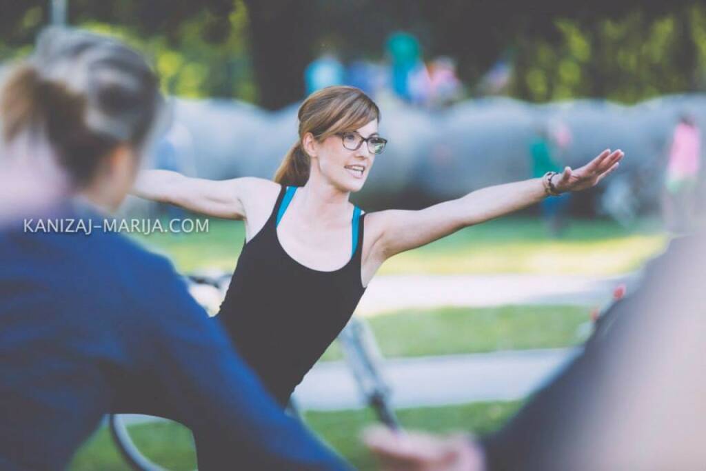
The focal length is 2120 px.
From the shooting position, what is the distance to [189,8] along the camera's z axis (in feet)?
39.3

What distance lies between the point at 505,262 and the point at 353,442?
1418 cm

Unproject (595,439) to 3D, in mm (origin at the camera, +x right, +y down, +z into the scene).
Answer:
(369, 311, 3230)

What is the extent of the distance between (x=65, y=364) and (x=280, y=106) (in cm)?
2973

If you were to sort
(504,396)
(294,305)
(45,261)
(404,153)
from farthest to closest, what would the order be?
(404,153) → (504,396) → (294,305) → (45,261)

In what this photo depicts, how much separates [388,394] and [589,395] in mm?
7272

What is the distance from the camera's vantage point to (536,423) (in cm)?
324

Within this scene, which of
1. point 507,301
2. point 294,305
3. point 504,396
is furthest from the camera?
point 507,301

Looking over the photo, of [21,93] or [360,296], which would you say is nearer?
[21,93]

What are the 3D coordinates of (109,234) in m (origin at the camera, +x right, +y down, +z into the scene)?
(-0.42, 0.00, 3.63)

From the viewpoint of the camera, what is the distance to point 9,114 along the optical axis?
3.63 meters

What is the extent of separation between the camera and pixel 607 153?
18.3 feet

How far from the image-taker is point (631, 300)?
3465 millimetres

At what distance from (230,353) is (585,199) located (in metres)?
32.9

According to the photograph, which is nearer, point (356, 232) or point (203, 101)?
point (356, 232)

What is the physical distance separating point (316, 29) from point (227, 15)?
21.1 m

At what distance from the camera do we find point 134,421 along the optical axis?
11031mm

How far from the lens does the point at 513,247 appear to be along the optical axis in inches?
1115

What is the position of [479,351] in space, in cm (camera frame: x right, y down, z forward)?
(93, 85, 1562)

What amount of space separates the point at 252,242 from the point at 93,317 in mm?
2851

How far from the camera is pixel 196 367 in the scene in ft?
11.8

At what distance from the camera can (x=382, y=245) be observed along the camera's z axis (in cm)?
632

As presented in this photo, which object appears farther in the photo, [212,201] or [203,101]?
[203,101]
